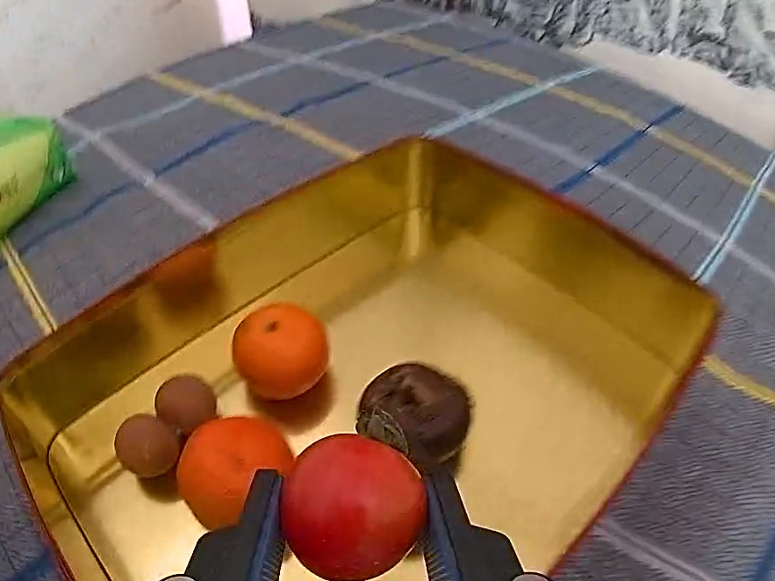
If you average the pixel positions of the red tomato at (352,495) and the brown fruit at (147,443), is the result to the left or right of the red tomato at (352,495)? Answer: left
To stop the dark fruit at (186,400) from being pushed sideways into the red tomato at (352,495), which side of the dark fruit at (186,400) should a stopper go on, right or left, as the camera sees it? Answer: right
Turn this picture through a full turn: is the dark fruit at (186,400) then on the left or right of it? Answer: left
